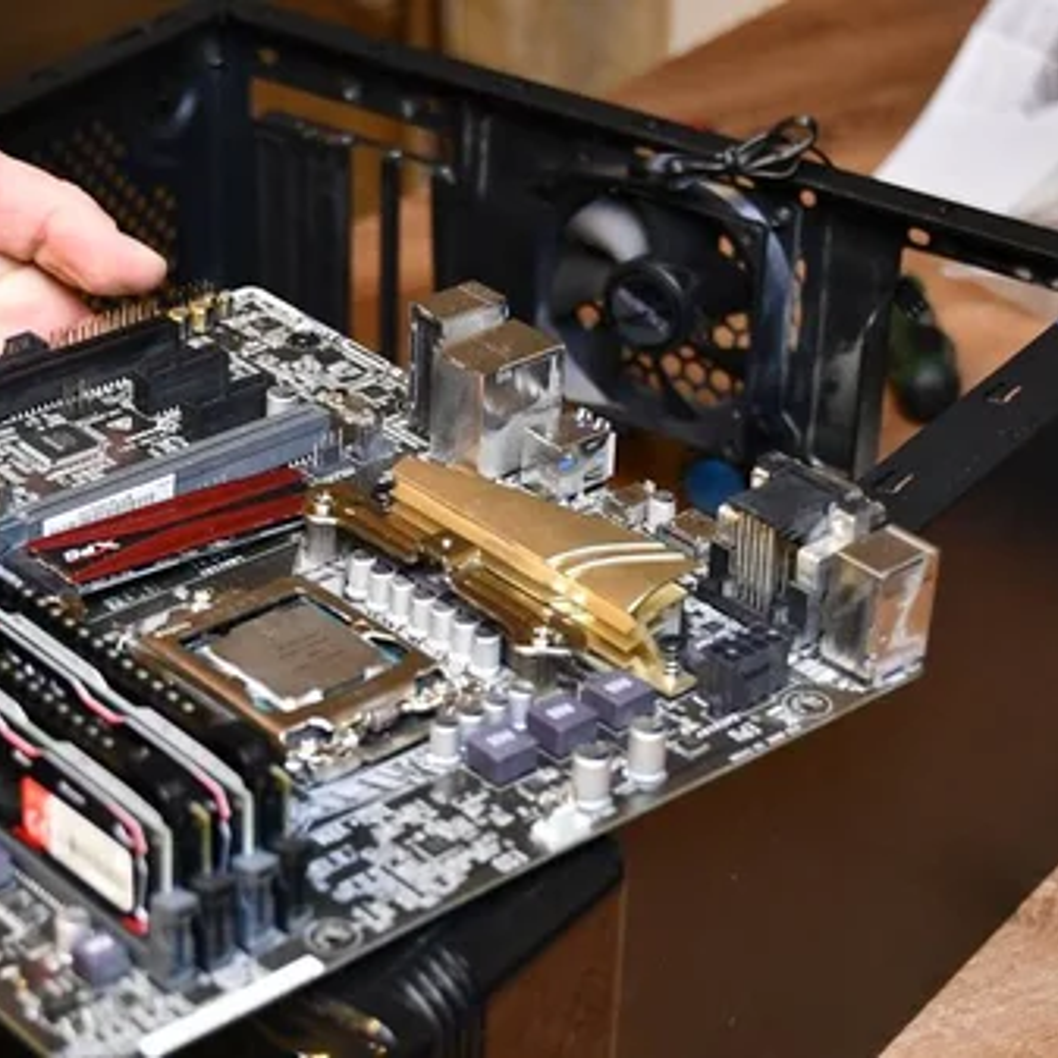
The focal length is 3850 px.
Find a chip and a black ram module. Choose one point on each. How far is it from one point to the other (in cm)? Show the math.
Chip: pixel (299, 667), depth: about 92.9 cm
Black ram module: pixel (42, 698), depth: about 88.6 cm
Difference in the image plane: about 5.9 cm
Depth difference = 92.9 - 88.6 = 4.3 cm
Total distance = sqrt(difference in the image plane^2 + depth difference^2) = sqrt(5.9^2 + 4.3^2) = 7.3 cm
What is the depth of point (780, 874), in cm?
94.2
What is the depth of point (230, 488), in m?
1.007
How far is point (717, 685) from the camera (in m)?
0.924
